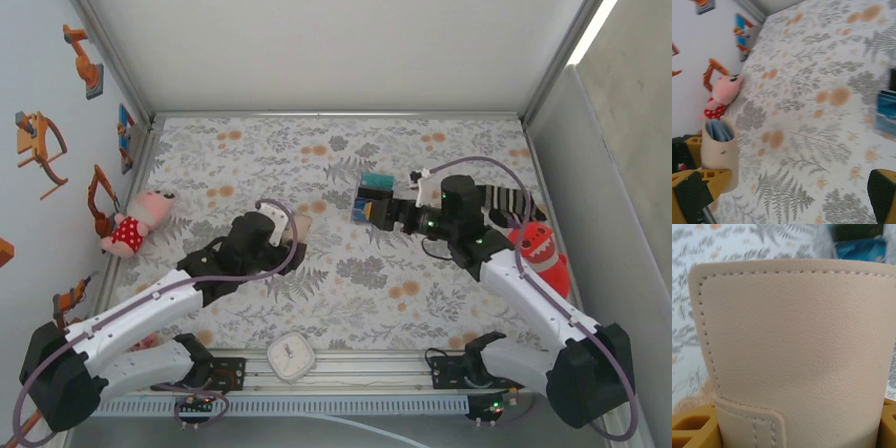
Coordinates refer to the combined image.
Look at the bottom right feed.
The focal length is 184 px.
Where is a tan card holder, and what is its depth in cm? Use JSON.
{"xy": [799, 345], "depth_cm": 4.8}
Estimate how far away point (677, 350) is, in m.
0.240
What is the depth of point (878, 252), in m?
0.285
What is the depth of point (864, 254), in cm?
28.0
